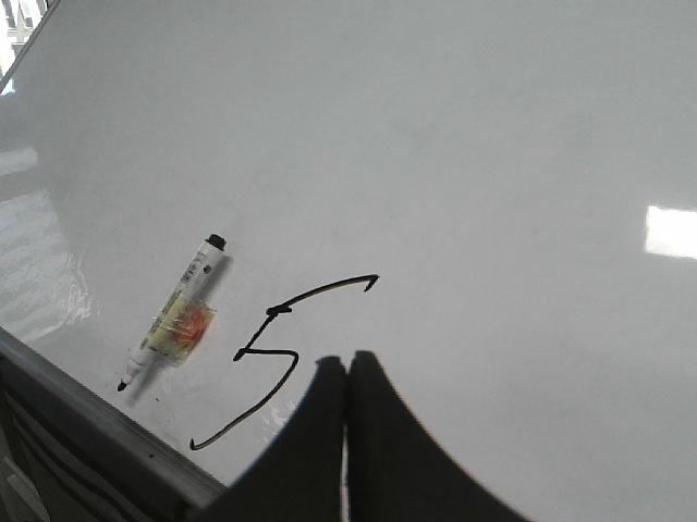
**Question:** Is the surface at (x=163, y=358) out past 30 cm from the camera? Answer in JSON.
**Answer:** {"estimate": true}

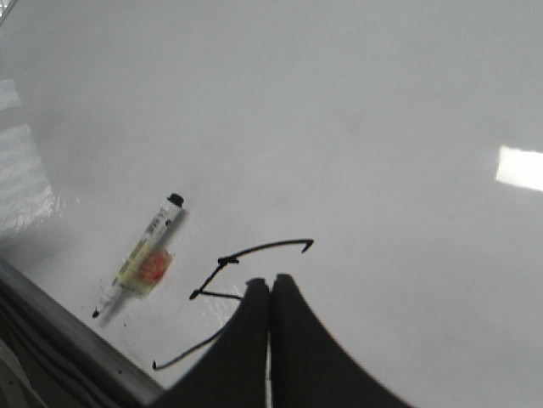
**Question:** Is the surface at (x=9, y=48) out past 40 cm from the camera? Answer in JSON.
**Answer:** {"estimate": true}

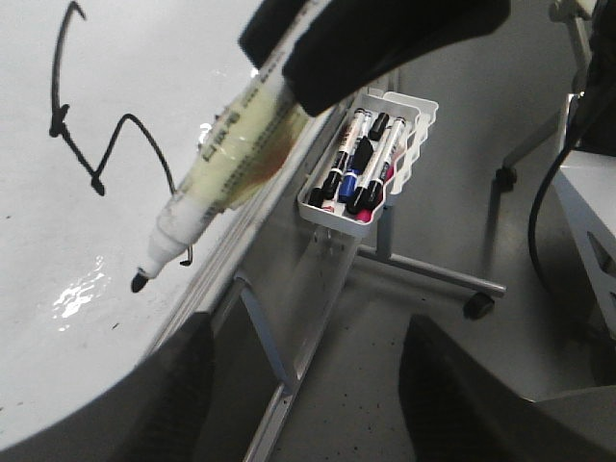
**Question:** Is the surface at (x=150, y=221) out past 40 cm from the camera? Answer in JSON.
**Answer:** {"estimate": false}

